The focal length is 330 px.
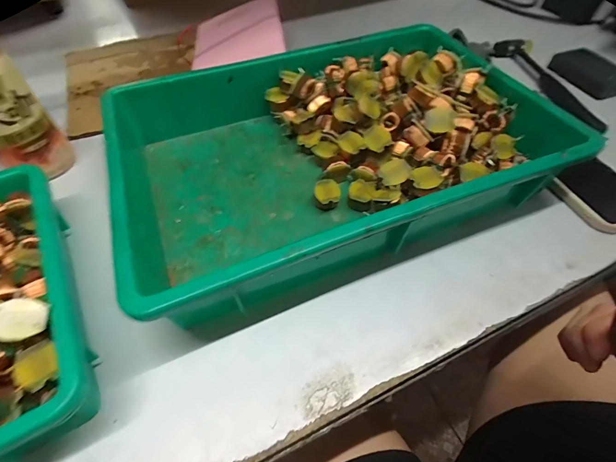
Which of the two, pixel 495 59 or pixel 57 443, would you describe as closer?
pixel 57 443

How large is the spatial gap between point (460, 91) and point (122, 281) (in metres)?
0.386

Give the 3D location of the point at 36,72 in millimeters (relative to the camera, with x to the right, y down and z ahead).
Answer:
(-471, -276, 572)

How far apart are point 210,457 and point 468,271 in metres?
0.264

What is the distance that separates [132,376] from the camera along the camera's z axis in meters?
0.260

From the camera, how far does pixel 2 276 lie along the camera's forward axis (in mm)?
255

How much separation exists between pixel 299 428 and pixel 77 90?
550 mm

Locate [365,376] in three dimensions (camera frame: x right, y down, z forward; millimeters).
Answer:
(45, 114, 259)

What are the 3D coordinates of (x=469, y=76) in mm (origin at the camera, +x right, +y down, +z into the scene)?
(185, -178, 377)

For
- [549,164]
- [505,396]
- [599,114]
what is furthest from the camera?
[599,114]

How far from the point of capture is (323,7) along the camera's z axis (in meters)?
0.847

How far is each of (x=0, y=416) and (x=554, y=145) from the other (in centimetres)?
52.1

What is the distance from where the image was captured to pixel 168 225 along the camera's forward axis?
34.2cm

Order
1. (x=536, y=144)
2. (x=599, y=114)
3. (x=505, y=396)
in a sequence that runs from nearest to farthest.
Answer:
(x=536, y=144)
(x=505, y=396)
(x=599, y=114)

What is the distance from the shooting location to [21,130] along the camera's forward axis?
1.105 feet

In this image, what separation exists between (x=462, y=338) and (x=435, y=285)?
0.050 metres

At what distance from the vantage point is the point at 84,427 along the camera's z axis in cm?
23.7

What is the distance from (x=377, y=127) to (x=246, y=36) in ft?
0.909

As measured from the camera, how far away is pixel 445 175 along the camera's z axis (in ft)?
1.103

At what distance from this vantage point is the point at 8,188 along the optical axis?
306mm

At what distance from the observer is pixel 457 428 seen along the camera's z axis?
0.865 metres

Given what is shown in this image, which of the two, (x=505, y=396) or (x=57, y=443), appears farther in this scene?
(x=505, y=396)

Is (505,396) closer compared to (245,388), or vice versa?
(245,388)
